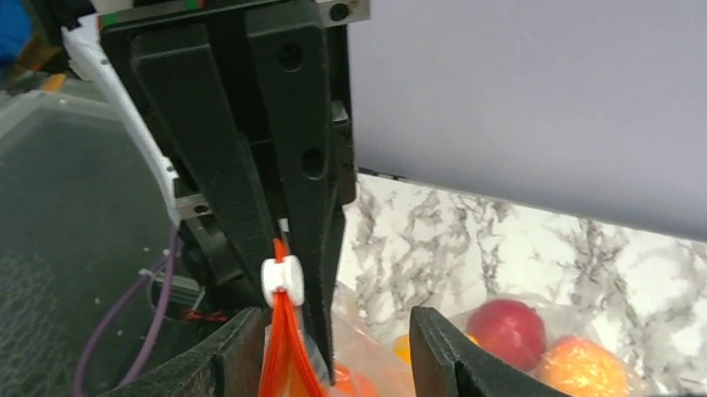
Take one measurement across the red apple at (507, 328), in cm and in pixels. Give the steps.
Actual span ≈ 7.0 cm
Endpoints: (477, 310), (544, 350)
Span in the image = √((544 - 477)² + (350 - 310)²) = 78 px
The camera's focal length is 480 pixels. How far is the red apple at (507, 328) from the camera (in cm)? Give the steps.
Distance from the camera = focal length · actual span / span in the image = 480 · 7.0 / 78 = 43.1 cm
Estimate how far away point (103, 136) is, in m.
0.715
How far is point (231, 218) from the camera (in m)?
0.152
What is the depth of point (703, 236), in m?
0.647
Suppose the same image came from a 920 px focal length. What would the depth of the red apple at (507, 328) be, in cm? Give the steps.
Distance from the camera = focal length · actual span / span in the image = 920 · 7.0 / 78 = 82.6 cm
